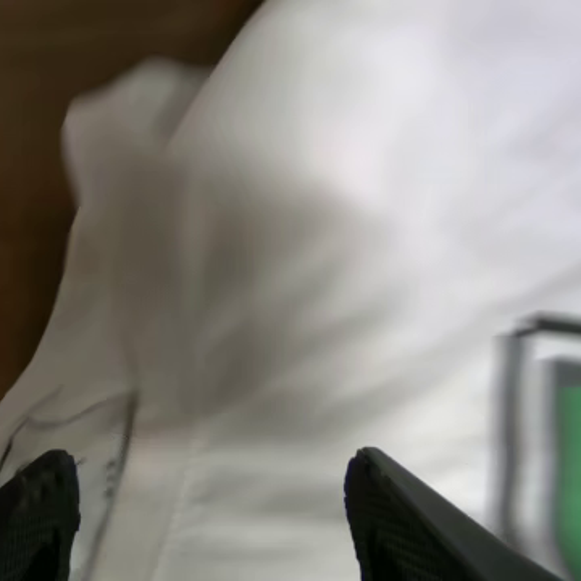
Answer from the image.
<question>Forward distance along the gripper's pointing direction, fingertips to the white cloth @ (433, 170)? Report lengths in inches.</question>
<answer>3.7</answer>
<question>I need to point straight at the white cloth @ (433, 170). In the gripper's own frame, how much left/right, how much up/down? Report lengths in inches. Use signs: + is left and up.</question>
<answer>[-2.8, 1.3]</answer>
